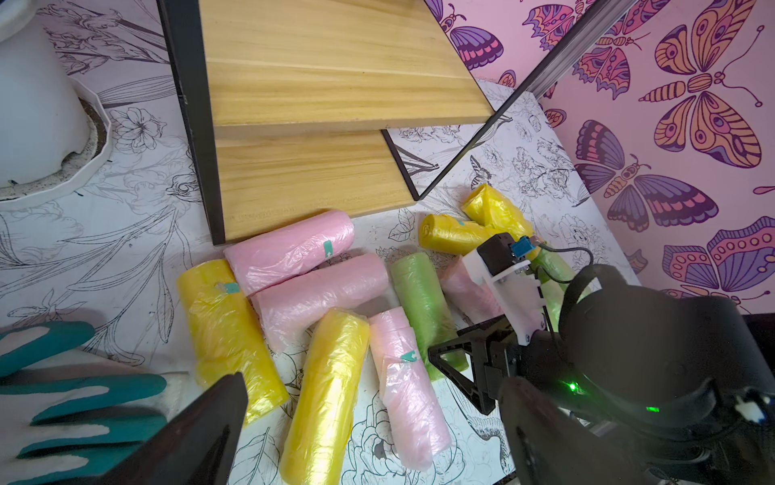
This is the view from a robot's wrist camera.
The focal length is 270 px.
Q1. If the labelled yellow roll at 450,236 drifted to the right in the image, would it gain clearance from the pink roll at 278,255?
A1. Yes

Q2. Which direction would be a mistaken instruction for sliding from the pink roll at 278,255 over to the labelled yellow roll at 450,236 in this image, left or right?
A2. Left

